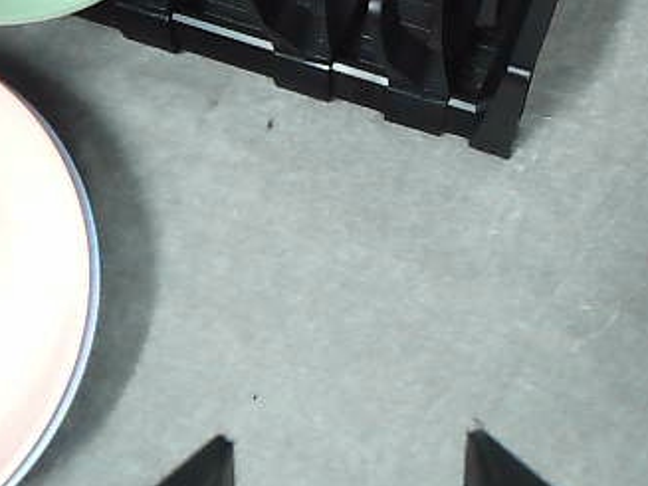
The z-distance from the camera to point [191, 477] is 11 centimetres.
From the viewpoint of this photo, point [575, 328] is 33 centimetres away.
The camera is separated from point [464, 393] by 33 centimetres.
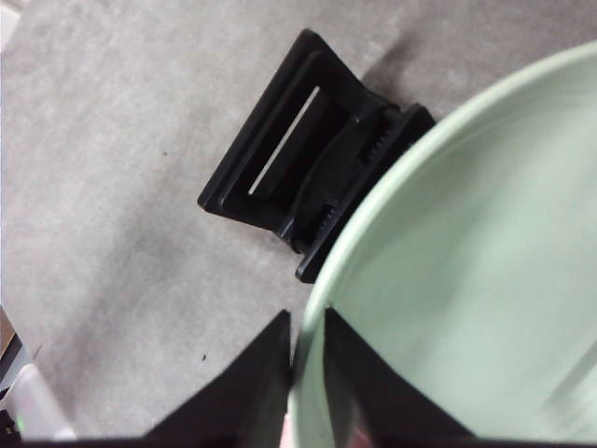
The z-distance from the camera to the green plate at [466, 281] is 15 centimetres.
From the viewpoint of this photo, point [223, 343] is 32 centimetres away.
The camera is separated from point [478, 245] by 15 centimetres.
